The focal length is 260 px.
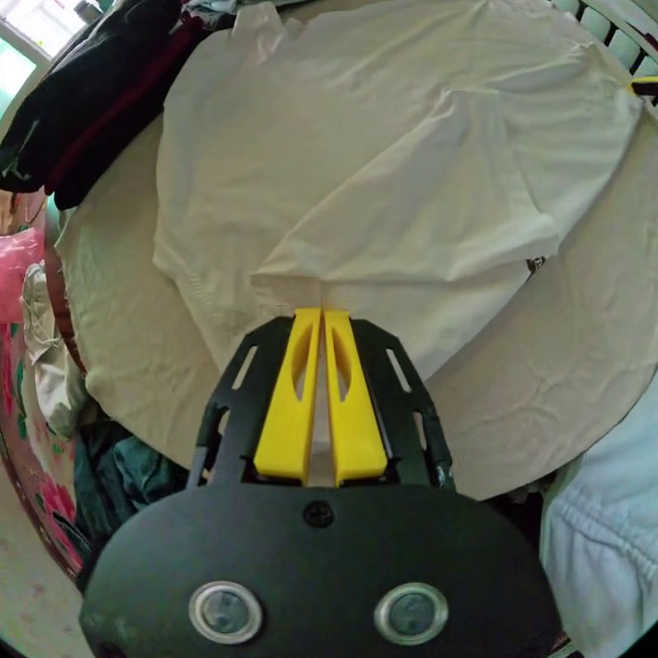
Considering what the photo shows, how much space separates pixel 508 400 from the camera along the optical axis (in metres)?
0.190

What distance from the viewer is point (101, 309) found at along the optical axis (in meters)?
0.272

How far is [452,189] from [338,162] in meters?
0.111

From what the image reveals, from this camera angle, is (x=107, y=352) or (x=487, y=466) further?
(x=107, y=352)

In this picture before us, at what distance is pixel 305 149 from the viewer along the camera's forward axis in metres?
0.227

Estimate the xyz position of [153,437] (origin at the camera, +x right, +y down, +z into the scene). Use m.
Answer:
(-0.203, 0.130, 0.248)

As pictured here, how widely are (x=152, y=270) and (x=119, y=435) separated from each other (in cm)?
33.2

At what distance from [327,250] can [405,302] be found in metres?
0.077

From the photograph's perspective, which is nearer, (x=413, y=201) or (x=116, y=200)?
(x=413, y=201)

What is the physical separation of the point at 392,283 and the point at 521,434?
0.182 meters

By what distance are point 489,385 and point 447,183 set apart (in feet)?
0.594

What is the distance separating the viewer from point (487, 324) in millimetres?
196

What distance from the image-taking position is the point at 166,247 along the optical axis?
240 mm

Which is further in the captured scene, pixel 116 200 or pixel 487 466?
pixel 116 200

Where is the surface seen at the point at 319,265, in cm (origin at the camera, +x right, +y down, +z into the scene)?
(-0.8, -5.2, 20.9)

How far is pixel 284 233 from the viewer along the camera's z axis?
0.225 meters

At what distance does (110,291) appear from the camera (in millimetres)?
270

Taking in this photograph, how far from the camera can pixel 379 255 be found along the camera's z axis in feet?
0.678

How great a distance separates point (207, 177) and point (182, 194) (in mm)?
35

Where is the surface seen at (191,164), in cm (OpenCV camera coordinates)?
(-16.6, -19.6, 24.8)

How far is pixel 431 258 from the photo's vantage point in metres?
0.200
